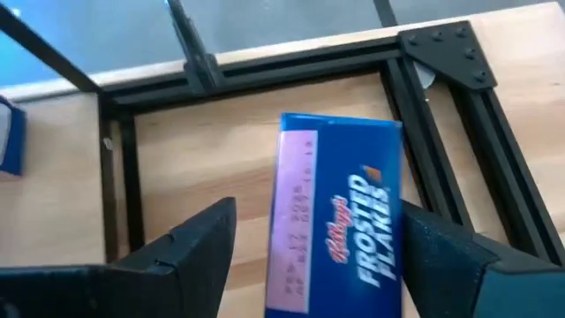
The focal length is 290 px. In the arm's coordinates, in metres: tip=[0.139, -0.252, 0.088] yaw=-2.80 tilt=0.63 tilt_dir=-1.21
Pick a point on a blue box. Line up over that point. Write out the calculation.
Blue box: pixel (334, 268)
Where the gripper would land: (314, 207)
Offset right in the image ≈ 0.003 m
Offset up in the image ≈ -0.020 m
Image right, in the arm's axes = (cos(yaw), sin(yaw)) = (cos(-2.80), sin(-2.80)) = (-0.942, -0.335)
Image up, in the arm's axes = (-sin(yaw), cos(yaw)) = (0.335, -0.942)
Move = offset right · image right + offset up · image up = 0.003 · (-0.942, -0.335) + (-0.020) · (0.335, -0.942) = (-0.010, 0.018) m
Goal = tip + move = (0.139, -0.252) + (-0.010, 0.018) = (0.129, -0.234) m
Distance to move = √((-0.010)² + 0.018²) = 0.021 m
Already lined up (within 0.02 m)? 0.021 ≥ 0.02, so no
